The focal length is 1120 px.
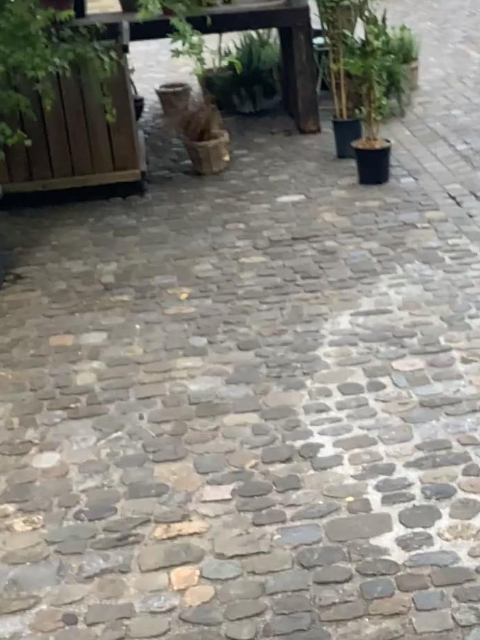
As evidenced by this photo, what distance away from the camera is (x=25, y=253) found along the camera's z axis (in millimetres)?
5086

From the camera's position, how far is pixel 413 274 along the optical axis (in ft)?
14.4

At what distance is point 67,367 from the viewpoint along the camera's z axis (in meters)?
3.87

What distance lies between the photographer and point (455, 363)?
359cm

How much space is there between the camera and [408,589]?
2.52 m

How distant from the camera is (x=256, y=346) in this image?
3.88 meters

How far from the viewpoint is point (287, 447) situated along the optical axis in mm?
3203

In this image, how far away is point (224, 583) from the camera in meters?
2.62

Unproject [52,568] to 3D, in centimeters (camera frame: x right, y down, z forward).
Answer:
(-45, 59, 276)

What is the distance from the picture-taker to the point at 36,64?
4.18 metres
